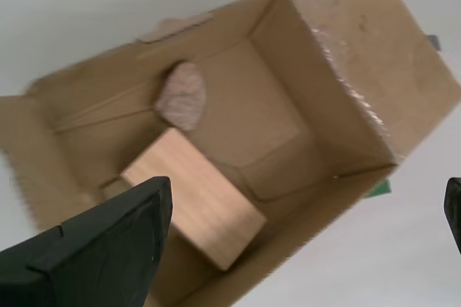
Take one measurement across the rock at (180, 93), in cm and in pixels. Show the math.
True span ≈ 4.2 cm
Opposite edges: (165, 86), (203, 104)
Span in pixels = √((203 - 165)² + (104 - 86)²) = 42 px
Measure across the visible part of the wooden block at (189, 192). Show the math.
True span ≈ 12.0 cm
Opposite edges: (147, 150), (244, 247)
Span in pixels = √((244 - 147)² + (247 - 150)²) = 137 px
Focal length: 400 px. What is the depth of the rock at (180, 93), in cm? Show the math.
Depth = focal length · true span / span in pixels = 400 · 4.2 / 42 = 40.0 cm
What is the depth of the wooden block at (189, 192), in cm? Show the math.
Depth = focal length · true span / span in pixels = 400 · 12.0 / 137 = 35.0 cm
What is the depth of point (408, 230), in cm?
47.2
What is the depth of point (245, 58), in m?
0.440
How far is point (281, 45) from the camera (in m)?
0.408
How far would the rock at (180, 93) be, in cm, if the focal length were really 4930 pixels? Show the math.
Depth = focal length · true span / span in pixels = 4930 · 4.2 / 42 = 493.0 cm
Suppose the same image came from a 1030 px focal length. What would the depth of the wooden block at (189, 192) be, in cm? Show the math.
Depth = focal length · true span / span in pixels = 1030 · 12.0 / 137 = 90.2 cm
